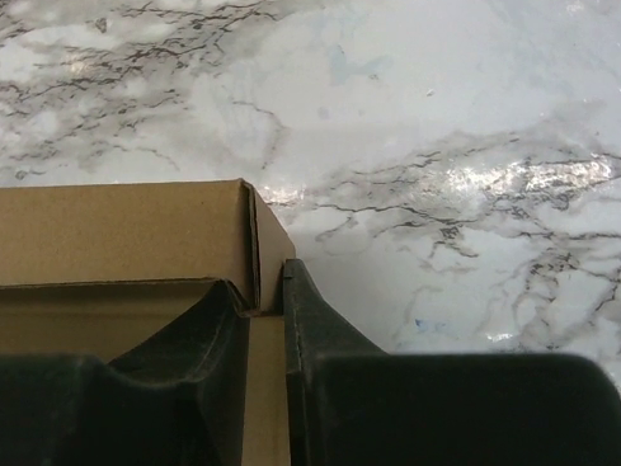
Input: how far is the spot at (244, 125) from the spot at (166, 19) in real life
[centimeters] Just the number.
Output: 5.5
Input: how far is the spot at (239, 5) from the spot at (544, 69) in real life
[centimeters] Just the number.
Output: 11.3
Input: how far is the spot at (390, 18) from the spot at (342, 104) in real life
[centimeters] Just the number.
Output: 3.6
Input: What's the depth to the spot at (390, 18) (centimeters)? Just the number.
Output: 17.8
